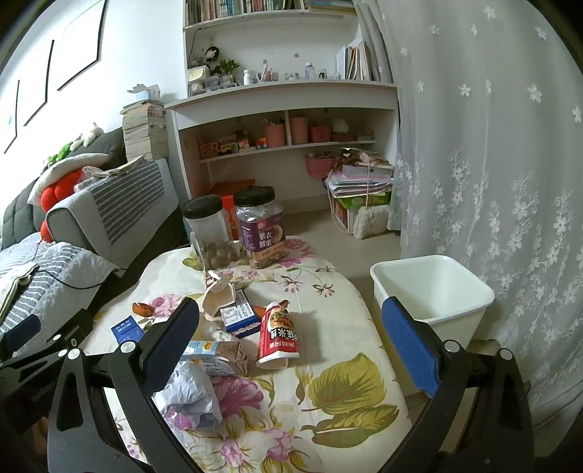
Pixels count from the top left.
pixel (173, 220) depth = 111.8 cm
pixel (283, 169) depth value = 130.6 cm
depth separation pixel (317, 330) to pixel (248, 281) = 11.9 cm
